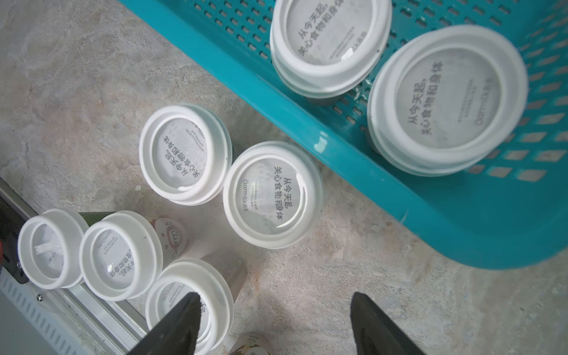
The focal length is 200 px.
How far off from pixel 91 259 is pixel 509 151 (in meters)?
0.311

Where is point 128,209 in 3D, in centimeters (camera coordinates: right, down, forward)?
(-19.1, 2.7, 25.7)

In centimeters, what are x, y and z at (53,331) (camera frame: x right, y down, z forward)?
(-32.9, 19.8, 29.2)

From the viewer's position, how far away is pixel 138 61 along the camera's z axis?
0.808 ft

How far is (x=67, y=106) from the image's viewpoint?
10.77 inches

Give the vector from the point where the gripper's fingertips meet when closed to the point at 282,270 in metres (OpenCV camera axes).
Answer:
(0.007, 0.033, 0.120)

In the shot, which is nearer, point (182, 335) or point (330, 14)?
point (182, 335)

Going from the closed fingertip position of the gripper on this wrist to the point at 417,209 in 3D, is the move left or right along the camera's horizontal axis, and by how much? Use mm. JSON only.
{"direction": "right", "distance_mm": 63}

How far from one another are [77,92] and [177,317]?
13.59 inches

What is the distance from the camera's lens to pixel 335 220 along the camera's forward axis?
7.89 inches

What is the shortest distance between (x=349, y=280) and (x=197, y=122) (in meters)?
0.193

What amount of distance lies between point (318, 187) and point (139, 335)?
12.06 inches

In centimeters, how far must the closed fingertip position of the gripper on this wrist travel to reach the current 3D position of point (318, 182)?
6.9

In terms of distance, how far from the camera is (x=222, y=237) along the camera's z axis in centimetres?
22.9

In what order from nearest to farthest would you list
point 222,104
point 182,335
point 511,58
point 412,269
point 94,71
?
point 182,335 → point 511,58 → point 412,269 → point 222,104 → point 94,71

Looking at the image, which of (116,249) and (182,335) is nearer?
(182,335)

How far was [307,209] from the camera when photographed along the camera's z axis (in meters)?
0.134

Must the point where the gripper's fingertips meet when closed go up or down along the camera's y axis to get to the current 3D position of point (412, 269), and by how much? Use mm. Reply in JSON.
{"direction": "down", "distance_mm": 22}

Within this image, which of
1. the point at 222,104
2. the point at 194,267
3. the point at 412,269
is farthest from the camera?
the point at 222,104

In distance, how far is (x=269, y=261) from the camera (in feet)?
0.717

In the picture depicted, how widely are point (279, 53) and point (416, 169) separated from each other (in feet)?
0.351

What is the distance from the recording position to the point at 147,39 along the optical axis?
0.792 feet

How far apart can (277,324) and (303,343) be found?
33 millimetres

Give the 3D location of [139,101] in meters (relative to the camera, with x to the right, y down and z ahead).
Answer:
(-0.169, -0.100, 0.248)

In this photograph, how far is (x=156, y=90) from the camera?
0.242 meters

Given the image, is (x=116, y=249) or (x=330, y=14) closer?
(x=330, y=14)

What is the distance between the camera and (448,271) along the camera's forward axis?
0.594ft
